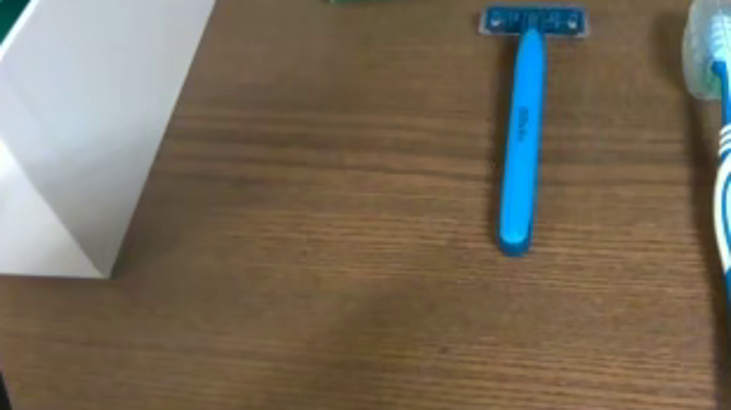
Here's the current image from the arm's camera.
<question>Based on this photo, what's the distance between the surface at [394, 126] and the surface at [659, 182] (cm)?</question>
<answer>9.7</answer>
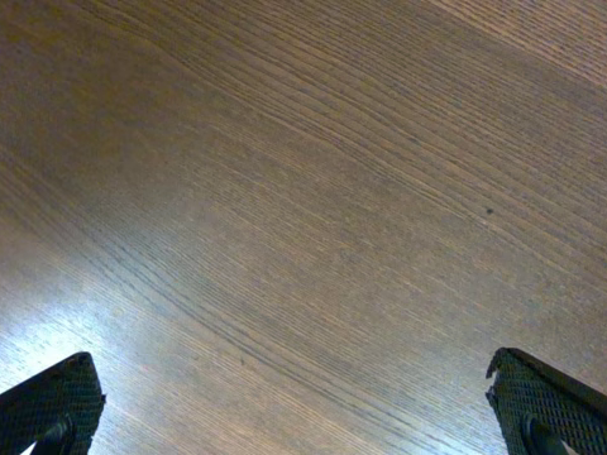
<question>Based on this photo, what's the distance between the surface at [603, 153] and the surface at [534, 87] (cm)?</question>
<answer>5.8</answer>
